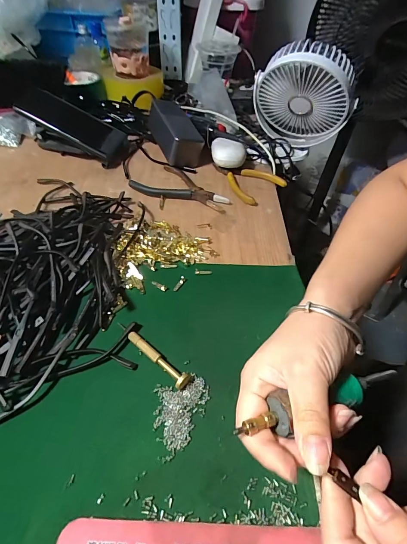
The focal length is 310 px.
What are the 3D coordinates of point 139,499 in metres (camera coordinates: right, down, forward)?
(-0.047, 0.164, 0.221)

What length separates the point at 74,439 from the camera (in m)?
0.245

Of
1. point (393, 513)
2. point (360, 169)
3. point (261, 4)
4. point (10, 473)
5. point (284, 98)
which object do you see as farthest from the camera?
point (360, 169)

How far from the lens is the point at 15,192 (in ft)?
1.503

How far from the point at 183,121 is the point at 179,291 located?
31.6 cm

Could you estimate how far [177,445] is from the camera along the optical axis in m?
0.245

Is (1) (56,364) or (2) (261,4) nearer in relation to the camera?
(1) (56,364)

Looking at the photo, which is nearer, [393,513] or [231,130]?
[393,513]

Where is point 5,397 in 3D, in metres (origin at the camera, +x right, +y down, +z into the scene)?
(-0.169, 0.107, 0.262)

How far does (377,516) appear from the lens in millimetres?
159

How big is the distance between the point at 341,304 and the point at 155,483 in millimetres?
191

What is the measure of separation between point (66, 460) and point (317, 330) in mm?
213

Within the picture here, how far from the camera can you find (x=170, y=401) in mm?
265

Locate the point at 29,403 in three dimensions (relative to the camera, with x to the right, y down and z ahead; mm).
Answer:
(-149, 112, 261)

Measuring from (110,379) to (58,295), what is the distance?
0.104 m

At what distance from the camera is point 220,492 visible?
8.90 inches

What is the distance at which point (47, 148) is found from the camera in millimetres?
541

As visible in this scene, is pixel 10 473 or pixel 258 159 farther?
pixel 258 159

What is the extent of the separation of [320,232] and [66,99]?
1133 millimetres

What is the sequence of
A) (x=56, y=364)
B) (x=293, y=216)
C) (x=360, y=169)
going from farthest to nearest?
(x=293, y=216)
(x=360, y=169)
(x=56, y=364)

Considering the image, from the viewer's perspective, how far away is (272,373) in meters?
0.202

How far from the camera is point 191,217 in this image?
0.428m

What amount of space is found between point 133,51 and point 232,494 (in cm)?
73.7
